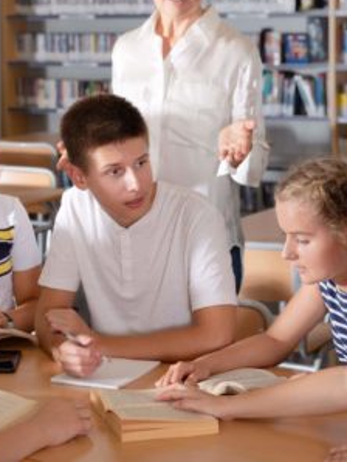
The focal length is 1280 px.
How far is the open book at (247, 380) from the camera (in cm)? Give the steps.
Edge pixels: (199, 389), (273, 373)
Physical span: about 14.0 cm
Apparent span = sqrt((273 - 199)^2 + (389 - 373)^2) = 76 px
Distance = focal length * physical span / apparent span = 1280 * 14.0 / 76 = 235.8 cm
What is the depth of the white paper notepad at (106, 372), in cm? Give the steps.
Edge pixels: (51, 381), (159, 362)
Physical span: about 21.3 cm
Apparent span = sqrt((159 - 51)^2 + (381 - 362)^2) = 110 px
Distance = focal length * physical span / apparent span = 1280 * 21.3 / 110 = 247.9 cm
